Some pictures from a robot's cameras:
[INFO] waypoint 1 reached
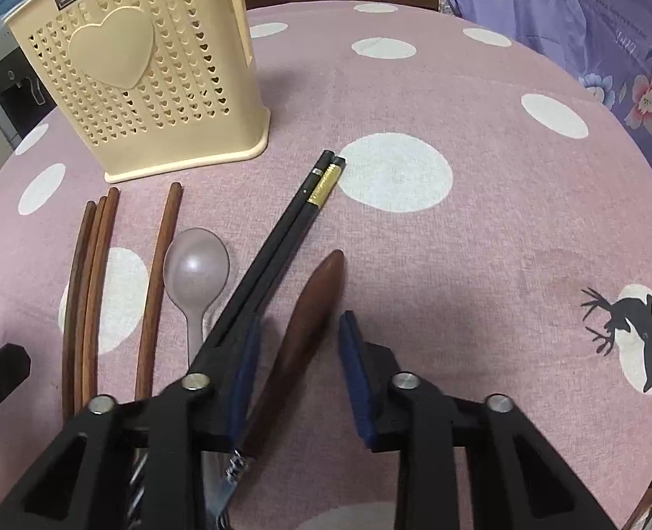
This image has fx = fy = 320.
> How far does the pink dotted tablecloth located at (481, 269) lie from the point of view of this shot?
14.2 cm
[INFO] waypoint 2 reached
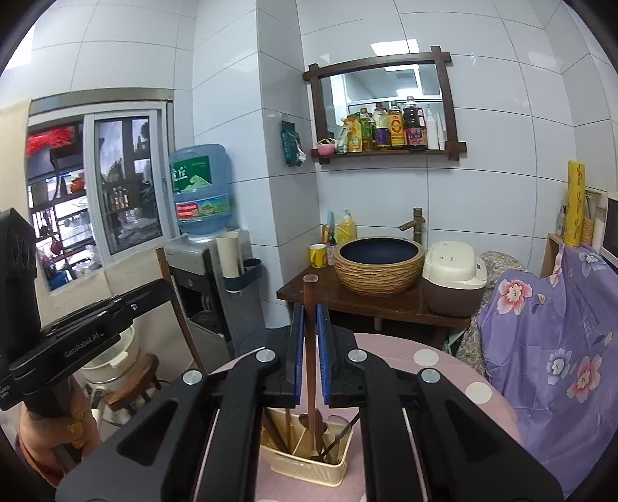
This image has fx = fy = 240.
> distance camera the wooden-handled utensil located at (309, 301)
11.7 cm
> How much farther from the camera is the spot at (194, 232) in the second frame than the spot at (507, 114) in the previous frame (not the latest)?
73.8 cm
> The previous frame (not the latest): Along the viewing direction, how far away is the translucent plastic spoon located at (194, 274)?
14.0 cm
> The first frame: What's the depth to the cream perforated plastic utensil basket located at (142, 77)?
13.3 cm
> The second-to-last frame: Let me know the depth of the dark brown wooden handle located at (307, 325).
13.0 cm
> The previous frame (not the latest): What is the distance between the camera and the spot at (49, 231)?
18.0 cm
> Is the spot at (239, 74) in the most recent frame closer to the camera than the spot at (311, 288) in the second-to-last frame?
no
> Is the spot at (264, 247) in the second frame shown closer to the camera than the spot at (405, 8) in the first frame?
no
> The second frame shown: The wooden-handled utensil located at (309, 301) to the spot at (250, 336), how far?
113.4 cm
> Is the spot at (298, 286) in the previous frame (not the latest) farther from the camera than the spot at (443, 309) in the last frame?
no
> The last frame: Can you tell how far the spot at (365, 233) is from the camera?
122.8 cm
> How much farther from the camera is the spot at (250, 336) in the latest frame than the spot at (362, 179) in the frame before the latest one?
95.2 cm
